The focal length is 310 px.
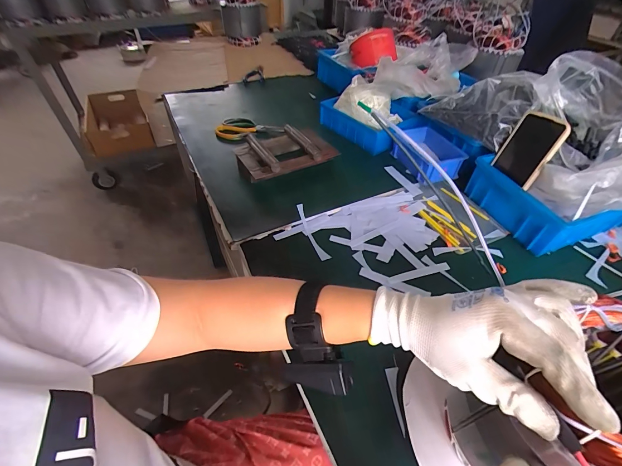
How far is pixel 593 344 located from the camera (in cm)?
27.1

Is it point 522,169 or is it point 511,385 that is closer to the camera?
point 511,385

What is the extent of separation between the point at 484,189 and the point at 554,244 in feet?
0.48

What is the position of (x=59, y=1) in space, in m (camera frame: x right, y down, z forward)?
(-1.045, -0.960, 1.307)

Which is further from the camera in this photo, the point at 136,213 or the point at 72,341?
the point at 136,213

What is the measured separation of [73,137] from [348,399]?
2.03m

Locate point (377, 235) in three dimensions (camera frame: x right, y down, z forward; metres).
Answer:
(0.118, 0.004, 0.557)

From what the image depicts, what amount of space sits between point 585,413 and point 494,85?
0.64 metres

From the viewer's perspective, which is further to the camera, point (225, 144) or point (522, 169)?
point (225, 144)

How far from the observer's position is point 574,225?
0.49 m

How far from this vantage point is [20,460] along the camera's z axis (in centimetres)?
17.1

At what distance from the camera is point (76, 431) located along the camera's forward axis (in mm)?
194

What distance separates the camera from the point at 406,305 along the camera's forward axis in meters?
0.26

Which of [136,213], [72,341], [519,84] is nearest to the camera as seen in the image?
[72,341]

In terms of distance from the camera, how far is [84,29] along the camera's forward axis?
4.700 feet

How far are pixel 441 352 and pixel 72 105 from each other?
259.3cm

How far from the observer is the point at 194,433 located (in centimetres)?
48.6

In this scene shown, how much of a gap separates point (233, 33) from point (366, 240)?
135.1 cm

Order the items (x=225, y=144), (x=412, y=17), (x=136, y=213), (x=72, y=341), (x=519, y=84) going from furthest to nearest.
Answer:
(x=136, y=213) > (x=412, y=17) > (x=225, y=144) > (x=519, y=84) > (x=72, y=341)

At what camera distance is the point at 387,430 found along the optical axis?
1.221 ft

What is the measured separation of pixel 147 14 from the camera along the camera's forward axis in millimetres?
1393

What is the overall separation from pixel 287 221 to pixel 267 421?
1.168 ft

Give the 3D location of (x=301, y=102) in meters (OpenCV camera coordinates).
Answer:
(-0.028, -0.396, 0.954)
